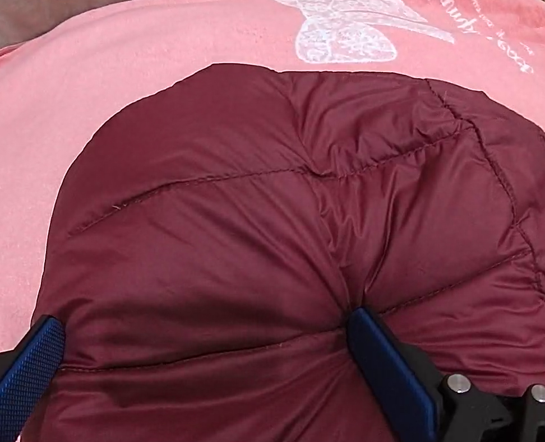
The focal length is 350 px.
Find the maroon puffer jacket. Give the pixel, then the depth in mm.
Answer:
[315, 253], 112 mm

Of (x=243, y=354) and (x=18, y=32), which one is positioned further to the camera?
(x=18, y=32)

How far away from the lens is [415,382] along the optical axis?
78 mm

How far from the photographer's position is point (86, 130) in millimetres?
266

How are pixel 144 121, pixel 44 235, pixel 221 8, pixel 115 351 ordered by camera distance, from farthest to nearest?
pixel 221 8
pixel 44 235
pixel 144 121
pixel 115 351

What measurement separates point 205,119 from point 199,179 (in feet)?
0.092

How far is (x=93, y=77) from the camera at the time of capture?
0.314 m

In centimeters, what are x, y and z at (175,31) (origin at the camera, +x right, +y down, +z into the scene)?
(-10.6, -22.6, 35.2)

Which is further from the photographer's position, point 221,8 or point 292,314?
point 221,8

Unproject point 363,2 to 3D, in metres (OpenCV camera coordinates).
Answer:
(0.144, -0.302, 0.408)

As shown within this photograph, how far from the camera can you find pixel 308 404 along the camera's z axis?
9.5 centimetres

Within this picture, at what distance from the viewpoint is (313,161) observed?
0.125 metres

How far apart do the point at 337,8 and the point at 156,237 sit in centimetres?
42.4

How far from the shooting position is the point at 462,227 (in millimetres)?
116

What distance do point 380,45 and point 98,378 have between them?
0.368m

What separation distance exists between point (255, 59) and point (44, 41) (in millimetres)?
353

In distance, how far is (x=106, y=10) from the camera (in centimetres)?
41.4

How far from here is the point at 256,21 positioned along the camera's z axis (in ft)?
1.197
